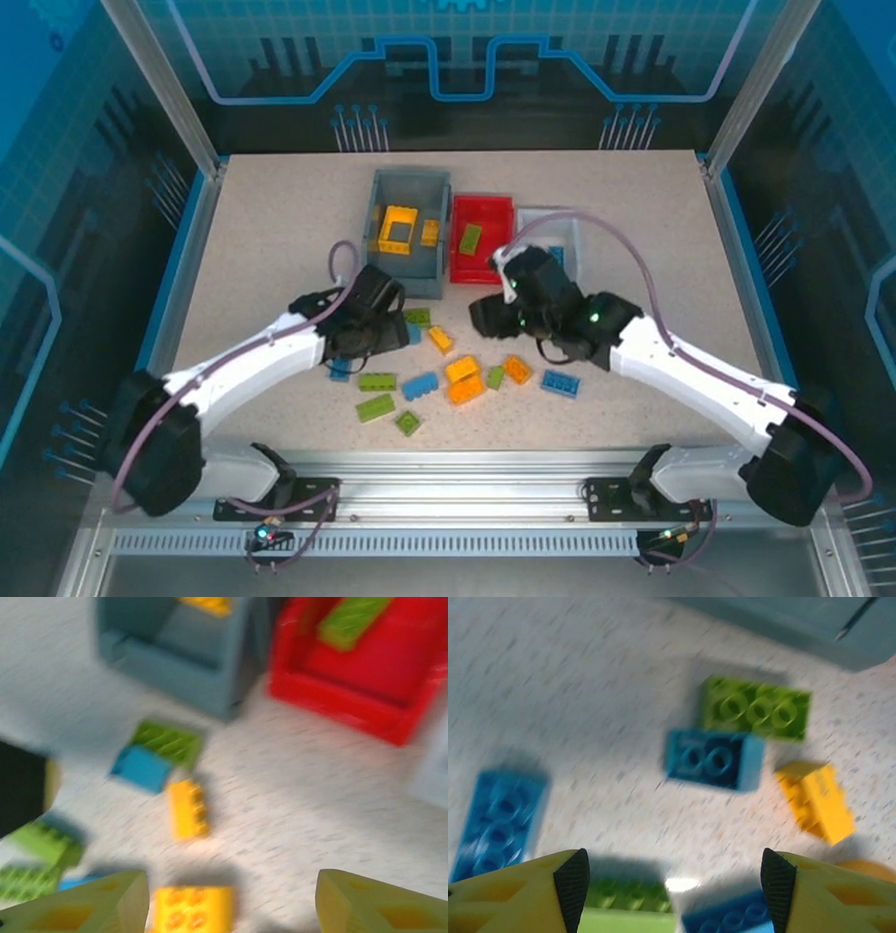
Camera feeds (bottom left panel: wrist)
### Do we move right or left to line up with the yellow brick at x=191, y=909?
left

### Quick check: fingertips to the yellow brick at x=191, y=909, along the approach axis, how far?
about 9.4 centimetres

